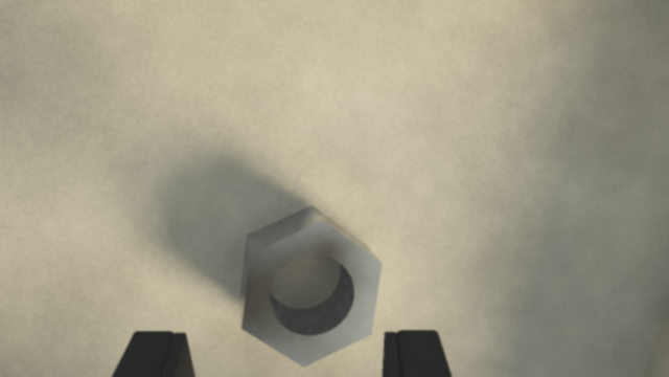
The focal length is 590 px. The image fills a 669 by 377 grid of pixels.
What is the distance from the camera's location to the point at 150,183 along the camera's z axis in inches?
5.73

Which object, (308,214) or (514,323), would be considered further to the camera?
(514,323)

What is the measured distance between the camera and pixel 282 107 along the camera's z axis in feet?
0.486

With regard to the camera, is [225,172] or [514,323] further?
[514,323]

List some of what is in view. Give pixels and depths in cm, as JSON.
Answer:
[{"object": "bin", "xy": [355, 126], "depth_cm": 15.3}, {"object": "nut", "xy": [323, 318], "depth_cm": 15.1}]

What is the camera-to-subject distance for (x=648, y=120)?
0.169m

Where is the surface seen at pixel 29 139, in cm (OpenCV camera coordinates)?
(-7.2, -1.1, 13.8)

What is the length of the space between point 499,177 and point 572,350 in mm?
60

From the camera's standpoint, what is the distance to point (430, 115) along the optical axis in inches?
6.14

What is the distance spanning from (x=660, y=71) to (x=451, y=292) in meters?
0.086

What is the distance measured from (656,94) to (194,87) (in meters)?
0.128

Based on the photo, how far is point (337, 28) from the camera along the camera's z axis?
14.7 cm

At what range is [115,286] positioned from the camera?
14.9cm

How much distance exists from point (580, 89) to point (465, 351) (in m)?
0.081

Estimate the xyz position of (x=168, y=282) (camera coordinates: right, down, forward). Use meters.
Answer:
(-0.043, 0.024, 0.151)

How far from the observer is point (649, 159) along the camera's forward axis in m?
0.171

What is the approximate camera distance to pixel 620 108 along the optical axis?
0.166 m
